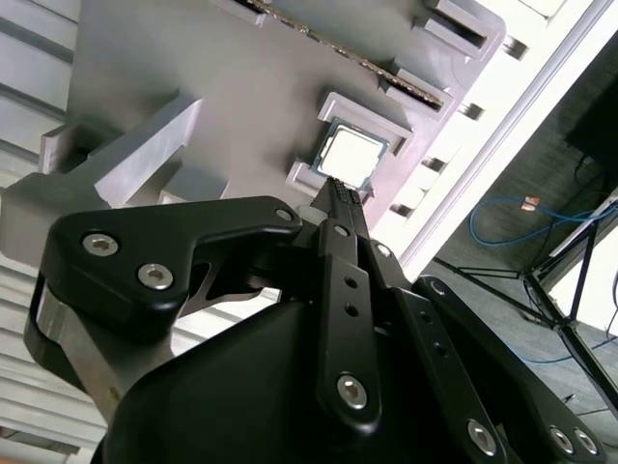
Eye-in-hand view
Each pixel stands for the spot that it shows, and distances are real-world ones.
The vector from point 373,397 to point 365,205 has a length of 0.196 m.
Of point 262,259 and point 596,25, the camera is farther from point 596,25.
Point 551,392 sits 0.092 m from the camera.
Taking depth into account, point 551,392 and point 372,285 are 0.051 m apart.
